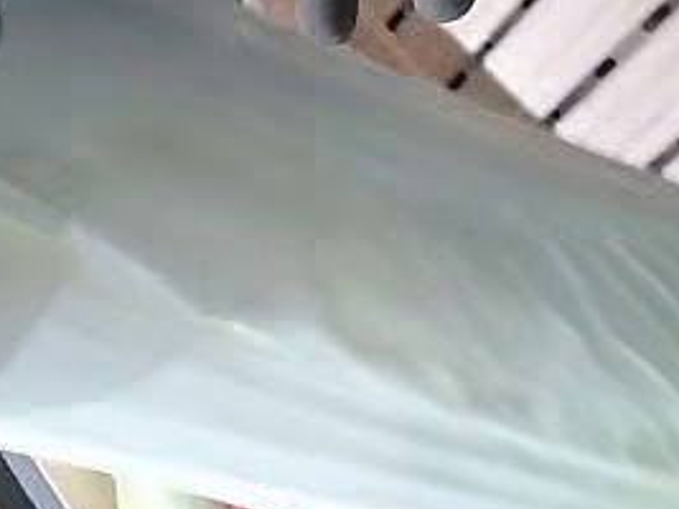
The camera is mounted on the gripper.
Is the surface at [461, 507] nearer to the point the photo was taken from than the surface at [301, 288]?
A: Yes
B: No
Answer: B: No
Is the surface at [568, 103] at less than 0.3 metres from the camera?
A: Yes
B: No
Answer: B: No
Report the point-to-point distance between the surface at [461, 507] and the surface at [336, 207].
A: 0.018 metres
B: 0.104 metres
C: 0.032 metres
D: 0.058 metres
Answer: D: 0.058 metres
Tell me how far into the scene the surface at [336, 207] sits, measured from the camera.
A: 0.238 metres
B: 0.122 metres
C: 0.465 metres
Answer: B: 0.122 metres
What distance separates the surface at [616, 418] from the camera?
A: 0.145 metres
B: 0.094 metres
Answer: A: 0.145 metres
Please determine how far apart the surface at [626, 377] and the surface at [616, 418] are.
Answer: 0.007 metres
